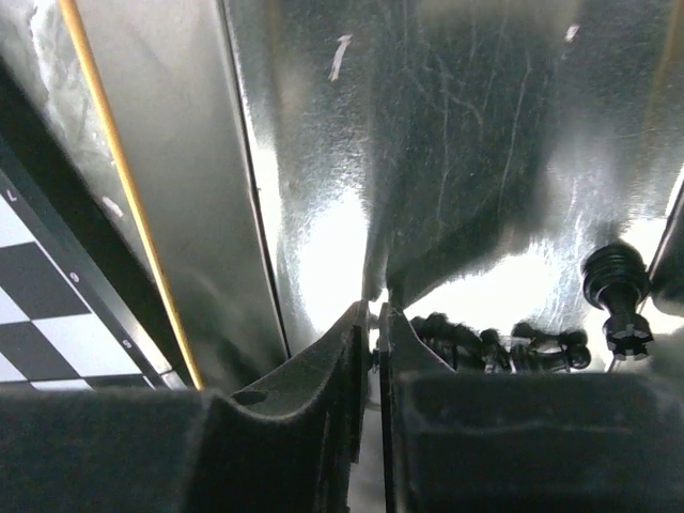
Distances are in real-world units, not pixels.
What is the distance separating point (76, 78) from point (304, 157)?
70mm

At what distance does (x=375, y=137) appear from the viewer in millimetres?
122

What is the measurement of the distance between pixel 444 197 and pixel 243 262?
61 millimetres

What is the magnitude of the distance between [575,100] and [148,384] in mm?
184

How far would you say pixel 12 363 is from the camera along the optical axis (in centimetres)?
21.3

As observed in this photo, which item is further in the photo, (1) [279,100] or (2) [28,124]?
(2) [28,124]

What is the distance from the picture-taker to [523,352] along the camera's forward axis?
14.5 centimetres

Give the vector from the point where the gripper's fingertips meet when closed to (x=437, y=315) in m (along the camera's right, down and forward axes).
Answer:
(0.021, 0.002, 0.003)

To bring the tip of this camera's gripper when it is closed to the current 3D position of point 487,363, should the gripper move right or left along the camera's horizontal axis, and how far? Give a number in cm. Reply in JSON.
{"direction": "right", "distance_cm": 3.8}

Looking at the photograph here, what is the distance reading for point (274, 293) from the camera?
16.4 cm

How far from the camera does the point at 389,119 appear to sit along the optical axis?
118 mm

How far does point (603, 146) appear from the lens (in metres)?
0.107

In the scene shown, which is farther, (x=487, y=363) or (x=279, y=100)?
(x=487, y=363)

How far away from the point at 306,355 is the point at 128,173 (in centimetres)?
5.0

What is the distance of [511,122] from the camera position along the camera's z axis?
11.0 cm

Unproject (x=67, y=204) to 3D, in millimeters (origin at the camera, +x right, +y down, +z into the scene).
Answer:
(-87, -17, 158)

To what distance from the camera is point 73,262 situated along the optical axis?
0.537 feet

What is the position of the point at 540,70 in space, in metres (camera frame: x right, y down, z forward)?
(0.045, -0.043, 0.101)

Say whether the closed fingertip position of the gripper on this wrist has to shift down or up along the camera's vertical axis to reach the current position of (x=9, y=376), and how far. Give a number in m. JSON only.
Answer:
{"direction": "down", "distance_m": 0.035}

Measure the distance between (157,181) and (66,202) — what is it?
0.264 feet

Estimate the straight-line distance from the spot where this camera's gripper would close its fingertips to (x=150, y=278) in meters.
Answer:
0.089

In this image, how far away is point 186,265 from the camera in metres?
0.109

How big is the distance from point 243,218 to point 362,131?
0.044 m

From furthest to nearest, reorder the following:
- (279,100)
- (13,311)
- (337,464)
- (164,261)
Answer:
(13,311) → (279,100) → (164,261) → (337,464)

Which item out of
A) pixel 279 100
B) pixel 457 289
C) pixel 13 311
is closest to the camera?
pixel 279 100

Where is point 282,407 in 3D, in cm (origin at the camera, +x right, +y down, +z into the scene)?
(-0.5, 1.3, 4.2)
